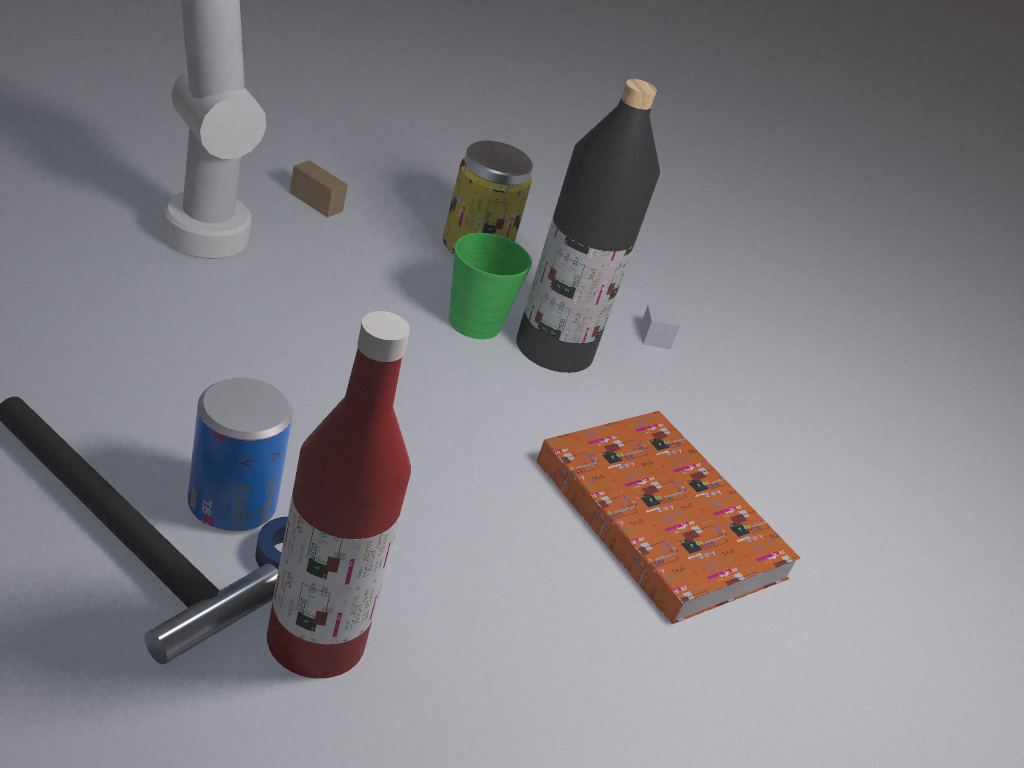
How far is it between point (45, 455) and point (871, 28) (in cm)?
208.5

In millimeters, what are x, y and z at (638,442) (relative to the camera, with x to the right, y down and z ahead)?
(123, 57, 1158)

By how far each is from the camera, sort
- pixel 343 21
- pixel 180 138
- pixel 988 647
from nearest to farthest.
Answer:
1. pixel 988 647
2. pixel 180 138
3. pixel 343 21

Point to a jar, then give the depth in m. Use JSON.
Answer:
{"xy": [489, 192], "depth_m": 1.330}

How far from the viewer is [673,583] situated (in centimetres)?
101.6

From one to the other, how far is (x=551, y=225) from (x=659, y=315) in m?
0.204

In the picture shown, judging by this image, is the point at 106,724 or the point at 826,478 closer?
the point at 106,724

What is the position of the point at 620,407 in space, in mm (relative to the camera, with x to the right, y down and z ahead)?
(113, 25, 1245)

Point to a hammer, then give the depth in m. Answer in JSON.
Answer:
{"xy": [144, 543], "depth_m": 0.917}

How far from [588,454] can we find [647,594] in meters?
0.152

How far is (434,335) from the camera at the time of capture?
126.4cm

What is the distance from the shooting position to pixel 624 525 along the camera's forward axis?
3.474ft

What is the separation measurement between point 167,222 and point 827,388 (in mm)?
757

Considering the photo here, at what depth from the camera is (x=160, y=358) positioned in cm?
112.7

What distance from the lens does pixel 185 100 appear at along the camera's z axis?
1194 mm

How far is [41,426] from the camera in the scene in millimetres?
984

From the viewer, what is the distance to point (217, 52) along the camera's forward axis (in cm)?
114.3

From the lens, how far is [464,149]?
1620mm
